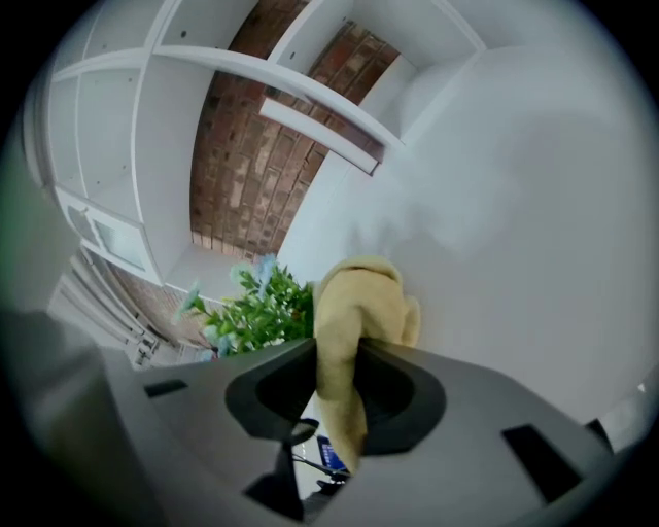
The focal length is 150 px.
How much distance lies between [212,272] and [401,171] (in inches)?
30.16

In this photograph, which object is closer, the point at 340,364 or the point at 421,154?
the point at 340,364

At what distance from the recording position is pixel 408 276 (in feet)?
0.57

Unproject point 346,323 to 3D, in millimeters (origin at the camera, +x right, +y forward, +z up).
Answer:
(7, 94, -39)

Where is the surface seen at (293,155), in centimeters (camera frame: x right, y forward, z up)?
(-14.1, 47.2, 37.0)

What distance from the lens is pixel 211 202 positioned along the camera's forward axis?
1.791 feet

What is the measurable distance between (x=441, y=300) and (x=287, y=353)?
0.14m

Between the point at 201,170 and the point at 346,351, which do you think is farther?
the point at 201,170

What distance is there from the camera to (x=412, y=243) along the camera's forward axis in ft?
0.59

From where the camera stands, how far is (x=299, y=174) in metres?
0.52

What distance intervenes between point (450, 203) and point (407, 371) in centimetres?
17.3

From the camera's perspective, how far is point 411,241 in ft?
0.60

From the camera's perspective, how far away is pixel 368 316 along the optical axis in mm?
96

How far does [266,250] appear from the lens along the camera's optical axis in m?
0.77

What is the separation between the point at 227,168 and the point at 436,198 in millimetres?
664

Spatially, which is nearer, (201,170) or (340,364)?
(340,364)

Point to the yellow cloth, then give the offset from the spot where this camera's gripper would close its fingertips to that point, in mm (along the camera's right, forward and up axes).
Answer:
(355, 310), offset (20, -10, 22)

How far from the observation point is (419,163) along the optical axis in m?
0.19
